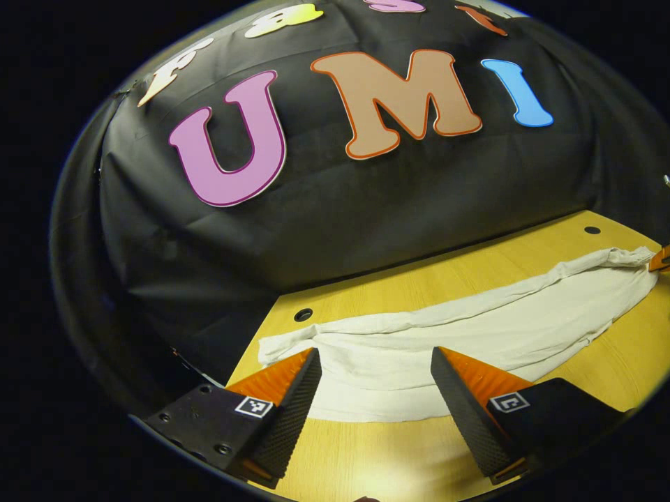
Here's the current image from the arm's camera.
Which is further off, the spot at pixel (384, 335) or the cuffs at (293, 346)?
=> cuffs at (293, 346)
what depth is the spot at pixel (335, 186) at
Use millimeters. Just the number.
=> 423
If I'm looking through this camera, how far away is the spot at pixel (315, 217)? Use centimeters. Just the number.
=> 46.4
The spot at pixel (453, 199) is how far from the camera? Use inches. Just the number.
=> 17.2
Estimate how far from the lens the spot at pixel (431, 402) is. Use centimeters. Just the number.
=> 19.9
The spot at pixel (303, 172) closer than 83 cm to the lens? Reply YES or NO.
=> YES
